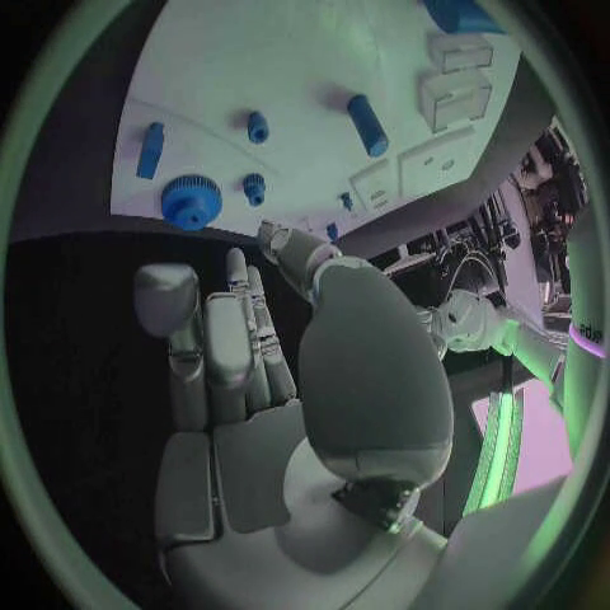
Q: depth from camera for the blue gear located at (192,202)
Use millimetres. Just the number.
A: 126
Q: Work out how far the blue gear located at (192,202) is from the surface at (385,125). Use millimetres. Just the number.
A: 184
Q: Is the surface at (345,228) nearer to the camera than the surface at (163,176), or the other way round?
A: surface at (163,176)
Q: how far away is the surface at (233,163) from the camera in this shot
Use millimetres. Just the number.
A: 121
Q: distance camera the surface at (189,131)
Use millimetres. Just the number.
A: 78
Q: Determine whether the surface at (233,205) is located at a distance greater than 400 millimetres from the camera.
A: no
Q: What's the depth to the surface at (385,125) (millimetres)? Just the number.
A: 113
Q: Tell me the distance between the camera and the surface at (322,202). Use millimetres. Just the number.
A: 226
